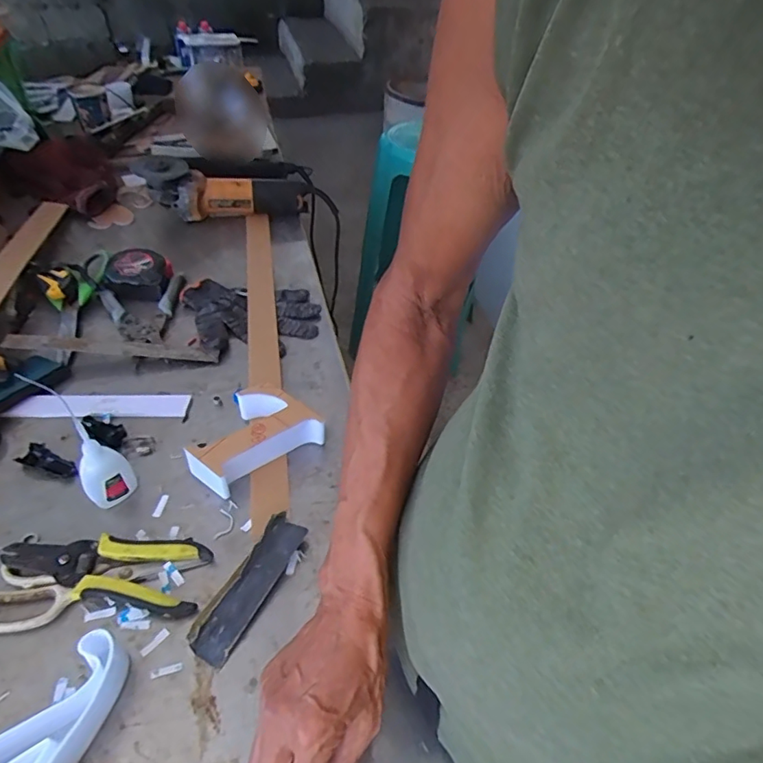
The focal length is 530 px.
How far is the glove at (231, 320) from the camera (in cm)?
73.3
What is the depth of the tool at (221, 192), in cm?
93.1
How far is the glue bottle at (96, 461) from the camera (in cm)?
50.2
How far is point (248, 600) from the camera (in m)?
0.447
